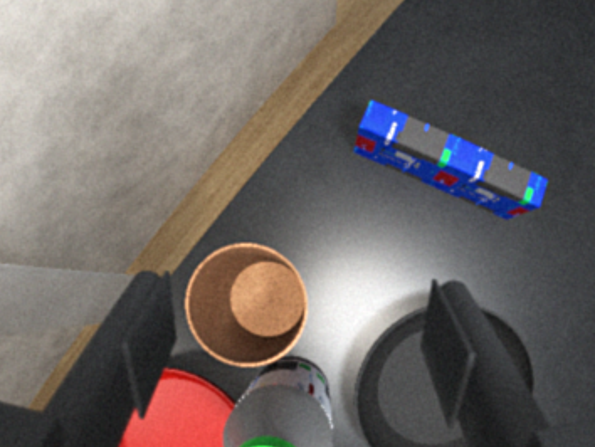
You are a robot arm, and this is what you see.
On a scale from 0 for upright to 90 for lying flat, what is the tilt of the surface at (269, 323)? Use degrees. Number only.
90
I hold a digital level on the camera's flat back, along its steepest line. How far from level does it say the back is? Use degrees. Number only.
8
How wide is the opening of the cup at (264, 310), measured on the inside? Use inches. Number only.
2.3
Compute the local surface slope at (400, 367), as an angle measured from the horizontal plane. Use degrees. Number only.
0
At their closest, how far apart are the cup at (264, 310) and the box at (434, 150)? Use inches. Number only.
3.5
